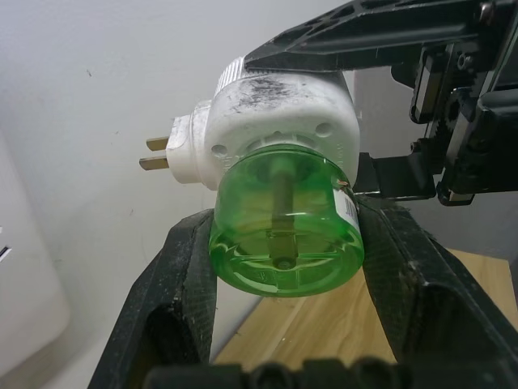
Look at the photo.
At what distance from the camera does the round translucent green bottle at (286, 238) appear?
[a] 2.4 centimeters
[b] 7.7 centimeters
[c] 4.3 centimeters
b
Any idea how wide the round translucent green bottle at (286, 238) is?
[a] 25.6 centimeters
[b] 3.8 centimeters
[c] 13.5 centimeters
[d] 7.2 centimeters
b
